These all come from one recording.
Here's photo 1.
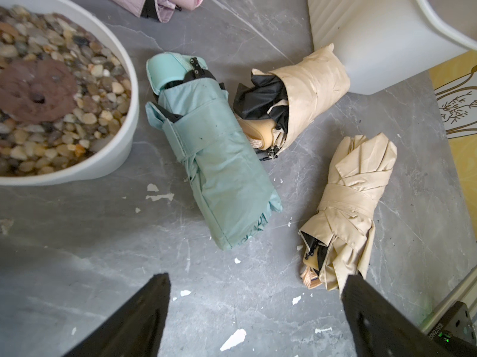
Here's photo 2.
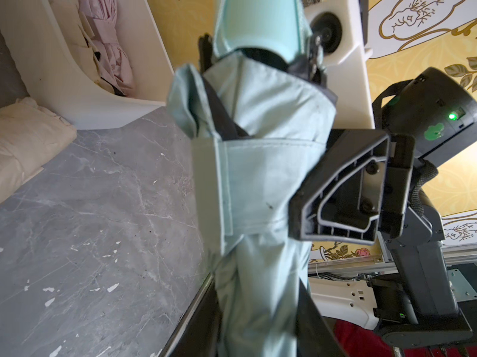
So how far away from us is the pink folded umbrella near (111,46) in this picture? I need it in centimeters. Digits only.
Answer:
33.7
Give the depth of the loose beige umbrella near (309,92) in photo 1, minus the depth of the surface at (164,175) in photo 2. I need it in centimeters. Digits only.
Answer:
-26.5
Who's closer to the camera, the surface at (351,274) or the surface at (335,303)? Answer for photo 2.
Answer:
surface at (335,303)
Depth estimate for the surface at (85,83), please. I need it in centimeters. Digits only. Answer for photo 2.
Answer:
24.0
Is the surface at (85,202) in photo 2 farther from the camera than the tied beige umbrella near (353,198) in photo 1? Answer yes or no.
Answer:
yes
